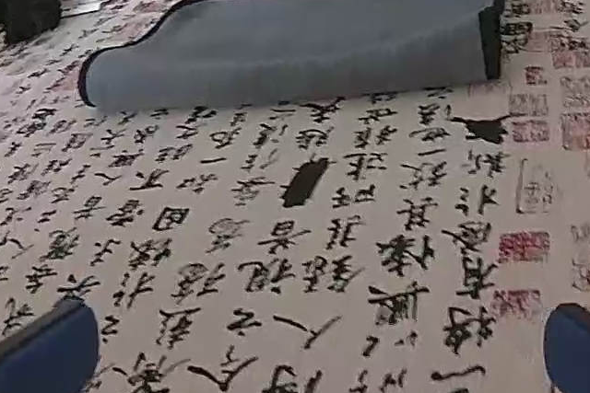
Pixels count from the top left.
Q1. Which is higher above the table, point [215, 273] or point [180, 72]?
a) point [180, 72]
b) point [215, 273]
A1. a

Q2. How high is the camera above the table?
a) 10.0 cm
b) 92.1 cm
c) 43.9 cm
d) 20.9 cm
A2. d

